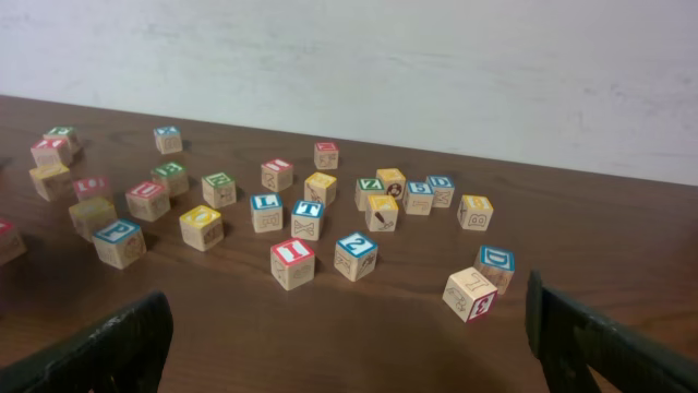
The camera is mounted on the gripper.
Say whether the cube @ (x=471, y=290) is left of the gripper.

no

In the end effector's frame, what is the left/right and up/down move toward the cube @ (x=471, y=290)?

Right 0.105m, down 0.125m.

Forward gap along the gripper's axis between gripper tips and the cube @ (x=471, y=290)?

About 0.166m.

